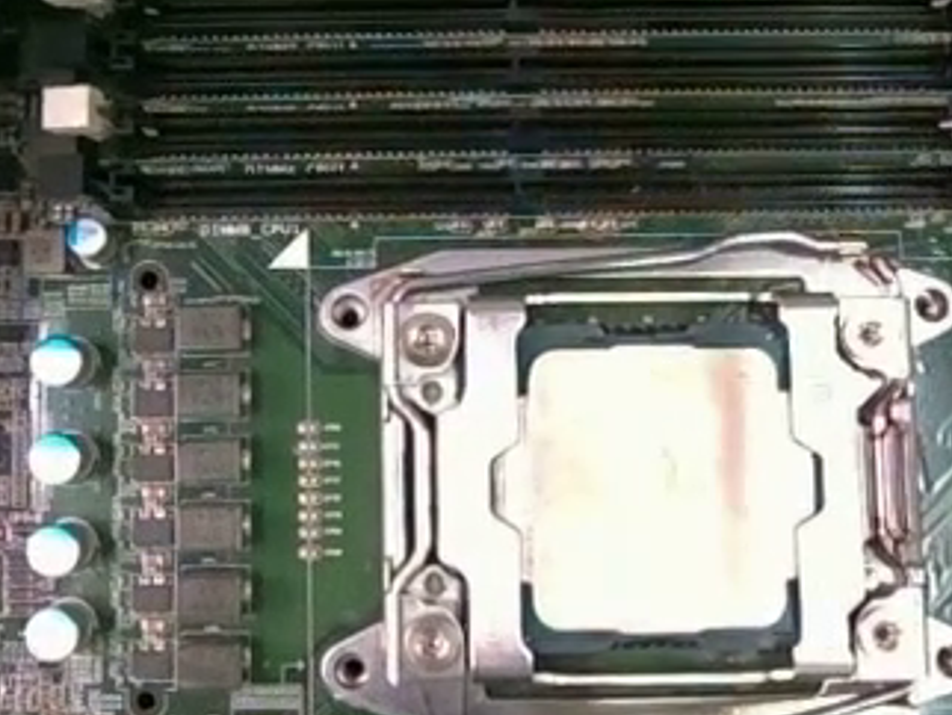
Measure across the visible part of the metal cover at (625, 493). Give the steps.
Physical size ≈ 8.2 cm
Opposite edges: (383, 506), (915, 479)
Size in the image = √((915 − 383)² + (506 − 479)²) = 533 px
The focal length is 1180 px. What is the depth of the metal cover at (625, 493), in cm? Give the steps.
Depth = focal length × physical size / size in the image = 1180 × 8.2 / 533 = 18.2 cm
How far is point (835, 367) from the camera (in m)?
0.181
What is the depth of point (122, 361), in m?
0.187
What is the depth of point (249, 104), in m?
0.190
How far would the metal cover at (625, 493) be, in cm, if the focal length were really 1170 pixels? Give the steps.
Depth = focal length × physical size / size in the image = 1170 × 8.2 / 533 = 18.0 cm
